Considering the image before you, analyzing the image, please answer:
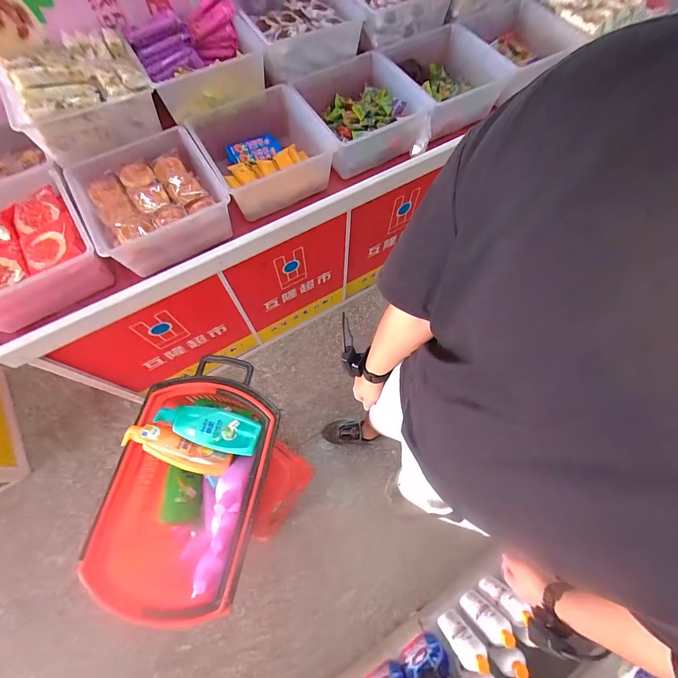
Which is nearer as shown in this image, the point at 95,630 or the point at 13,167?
the point at 13,167

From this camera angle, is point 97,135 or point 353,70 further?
point 353,70

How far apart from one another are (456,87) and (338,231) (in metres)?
0.646

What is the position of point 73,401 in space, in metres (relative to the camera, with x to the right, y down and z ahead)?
(-1.109, 0.262, 1.413)

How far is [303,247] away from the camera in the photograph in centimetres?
108.4

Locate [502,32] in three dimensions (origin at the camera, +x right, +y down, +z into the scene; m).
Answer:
(0.577, -1.086, 1.166)

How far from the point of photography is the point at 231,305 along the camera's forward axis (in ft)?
3.827

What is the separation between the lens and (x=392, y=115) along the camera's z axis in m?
1.009

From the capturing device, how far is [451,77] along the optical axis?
115.1 cm

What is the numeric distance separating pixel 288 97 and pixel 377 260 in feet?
2.401

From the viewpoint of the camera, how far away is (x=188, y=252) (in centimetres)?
87.4

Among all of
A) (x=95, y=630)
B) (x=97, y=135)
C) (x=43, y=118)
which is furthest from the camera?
(x=95, y=630)

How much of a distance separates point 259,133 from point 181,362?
0.830 metres

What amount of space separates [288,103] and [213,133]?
235mm

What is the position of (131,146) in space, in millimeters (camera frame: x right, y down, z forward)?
(-515, -478, 833)

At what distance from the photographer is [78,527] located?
4.128 feet

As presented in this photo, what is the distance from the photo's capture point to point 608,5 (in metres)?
1.089

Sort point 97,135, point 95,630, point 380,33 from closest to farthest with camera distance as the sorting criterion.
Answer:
1. point 97,135
2. point 380,33
3. point 95,630

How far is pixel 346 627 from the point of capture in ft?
3.874

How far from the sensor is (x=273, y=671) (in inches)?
45.96

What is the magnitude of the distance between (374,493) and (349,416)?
0.323m

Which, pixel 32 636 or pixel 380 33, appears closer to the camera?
pixel 380 33

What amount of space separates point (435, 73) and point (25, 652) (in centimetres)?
239.9
